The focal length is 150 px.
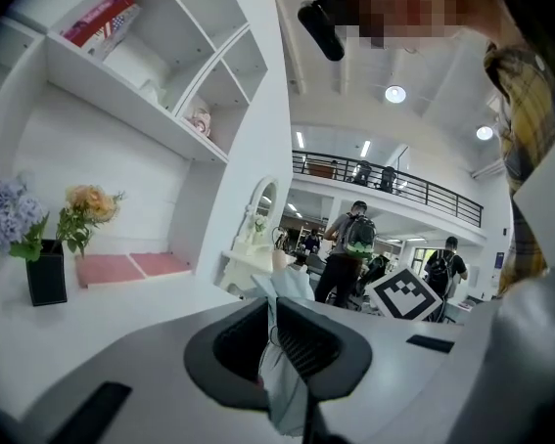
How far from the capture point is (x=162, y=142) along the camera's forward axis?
45.7cm

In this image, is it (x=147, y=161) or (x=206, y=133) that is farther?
(x=206, y=133)

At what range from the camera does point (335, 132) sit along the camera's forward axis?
4.559m

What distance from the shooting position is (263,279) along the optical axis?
0.205 m

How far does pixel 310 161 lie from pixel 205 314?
187.77 inches

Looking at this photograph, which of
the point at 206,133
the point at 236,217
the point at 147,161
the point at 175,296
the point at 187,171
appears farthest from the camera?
the point at 236,217

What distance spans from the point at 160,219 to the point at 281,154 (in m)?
1.564

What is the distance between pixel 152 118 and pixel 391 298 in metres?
0.635

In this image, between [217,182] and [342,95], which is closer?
[217,182]

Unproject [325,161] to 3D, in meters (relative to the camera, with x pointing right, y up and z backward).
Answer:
(1.438, 1.795, -4.171)

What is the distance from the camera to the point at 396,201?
3437mm

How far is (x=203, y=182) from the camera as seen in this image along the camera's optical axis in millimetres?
599

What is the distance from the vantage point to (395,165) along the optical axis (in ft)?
14.053

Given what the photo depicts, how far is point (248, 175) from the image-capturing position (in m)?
1.180

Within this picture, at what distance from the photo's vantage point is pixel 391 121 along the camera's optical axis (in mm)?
3586

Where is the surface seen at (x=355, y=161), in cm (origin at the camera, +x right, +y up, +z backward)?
(236.4, 181.2, -404.6)

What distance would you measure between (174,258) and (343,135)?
18.852ft

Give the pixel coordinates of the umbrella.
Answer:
(284, 367)
